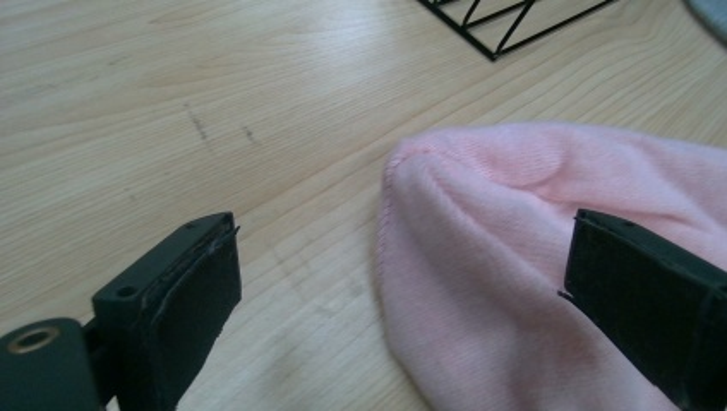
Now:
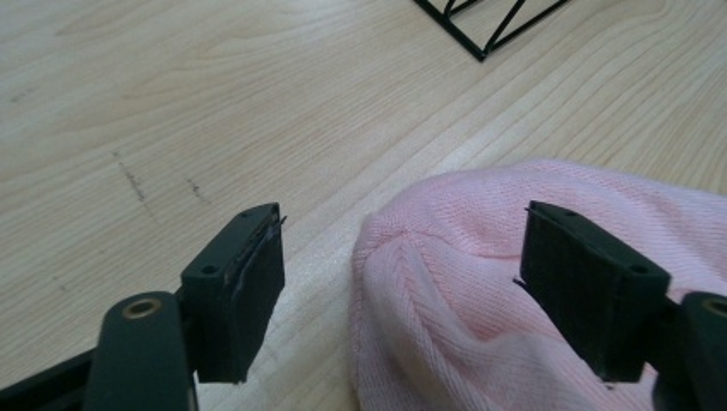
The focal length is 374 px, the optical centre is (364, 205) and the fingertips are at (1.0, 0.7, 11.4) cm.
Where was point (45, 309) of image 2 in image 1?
[116, 211]
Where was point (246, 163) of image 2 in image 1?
[292, 119]
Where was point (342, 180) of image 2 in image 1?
[373, 137]
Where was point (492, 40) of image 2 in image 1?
[501, 44]
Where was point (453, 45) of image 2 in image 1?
[469, 49]
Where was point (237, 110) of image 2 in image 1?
[288, 81]
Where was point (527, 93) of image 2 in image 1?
[532, 86]
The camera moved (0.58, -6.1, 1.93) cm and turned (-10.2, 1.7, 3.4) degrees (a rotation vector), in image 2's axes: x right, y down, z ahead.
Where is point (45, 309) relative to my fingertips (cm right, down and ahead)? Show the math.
In image 1: (116, 211)
Lens distortion: small
With the camera's turn undone = (116, 211) rotated by (10.2, -1.7, -3.4) degrees = (96, 159)
Shift in y = 159 - 309 = -150 px
Pixels from centre = 159 - 205 = -46 px
Depth = (focal length * move down - pixels from centre * move ahead) / shift = (374 * (-6.1) - (-46) * 1.93) / (-150) = (-2281.4 - (-88.78)) / (-150) = -2192.62 / (-150) = 14.6 cm
Right of the camera ~ -12.6 cm
Down from the camera ~ 4.1 cm
From the fingertips = (right, down, depth) - fingertips = (-12.6, 4.1, 14.6) - (1.0, 0.7, 11.4) = (-13.6, 3.4, 3.2) cm
Is that point where the fingertips would close? no
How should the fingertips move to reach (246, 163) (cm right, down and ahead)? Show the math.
In image 1: (292, 119)
Lens distortion: small
With the camera's turn undone = (292, 119) rotated by (10.2, -1.7, -3.4) degrees = (268, 49)
Shift in y = 49 - 163 = -114 px
Pixels from centre = 49 - 205 = -156 px
Depth = (focal length * move down - pixels from centre * move ahead) / shift = (374 * (-6.1) - (-156) * 1.93) / (-114) = (-2281.4 - (-301.08)) / (-114) = -1980.32 / (-114) = 17.4 cm
Right of the camera = (x - centre x) * depth / focal length = (246 - 364) * 17.4 / 374 = -5.5 cm
Down from the camera = (y - centre y) * depth / focal length = (163 - 205) * 17.4 / 374 = -2.0 cm
From the fingertips = (right, down, depth) - fingertips = (-5.5, -2.0, 17.4) - (1.0, 0.7, 11.4) = (-6.5, -2.7, 6.0) cm
Is that point where the fingertips would close? no
